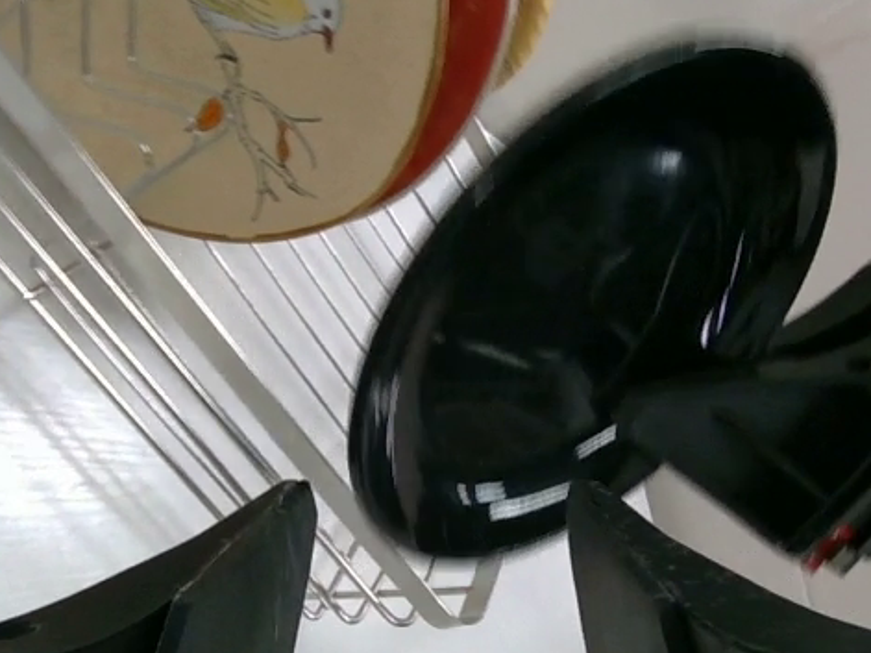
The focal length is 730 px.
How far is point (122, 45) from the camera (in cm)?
29.2
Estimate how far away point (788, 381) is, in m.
0.23
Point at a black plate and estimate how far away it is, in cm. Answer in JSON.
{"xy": [635, 245], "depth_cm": 20.5}
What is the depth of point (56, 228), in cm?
31.8
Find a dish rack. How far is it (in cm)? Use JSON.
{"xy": [224, 348], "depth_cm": 23.4}
